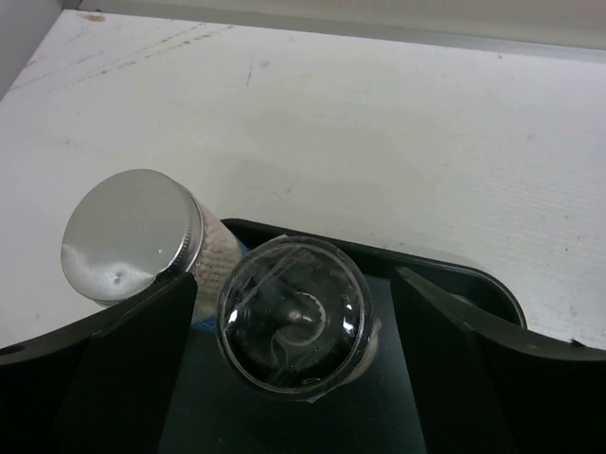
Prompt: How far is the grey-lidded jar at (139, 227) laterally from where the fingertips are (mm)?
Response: left 61

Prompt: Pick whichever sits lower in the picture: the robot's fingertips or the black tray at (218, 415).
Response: The black tray at (218, 415)

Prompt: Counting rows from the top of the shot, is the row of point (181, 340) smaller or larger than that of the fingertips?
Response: Larger

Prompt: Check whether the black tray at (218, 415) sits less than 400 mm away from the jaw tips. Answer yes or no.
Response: Yes

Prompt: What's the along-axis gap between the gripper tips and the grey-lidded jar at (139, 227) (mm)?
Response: 16

